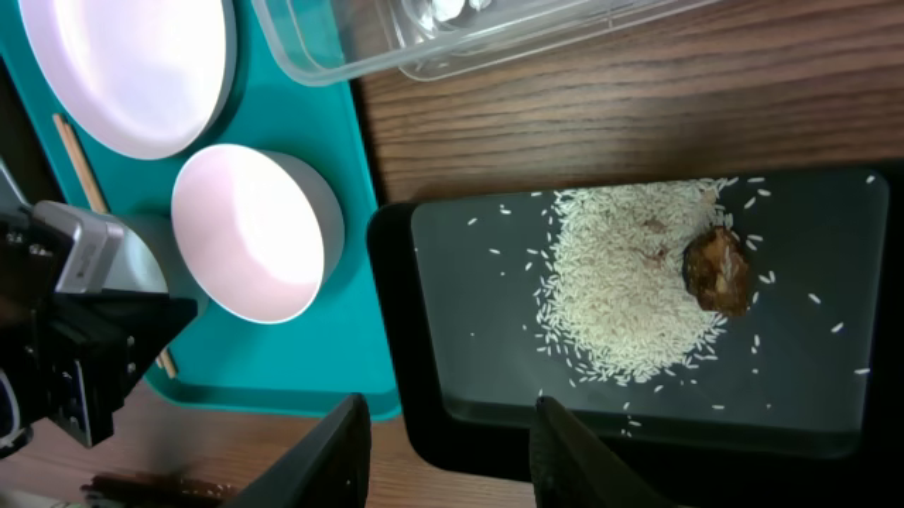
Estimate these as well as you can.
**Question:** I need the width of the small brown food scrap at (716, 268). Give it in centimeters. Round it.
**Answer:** About 3cm.

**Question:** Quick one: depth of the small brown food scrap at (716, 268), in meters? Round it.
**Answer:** Somewhere near 0.22m.

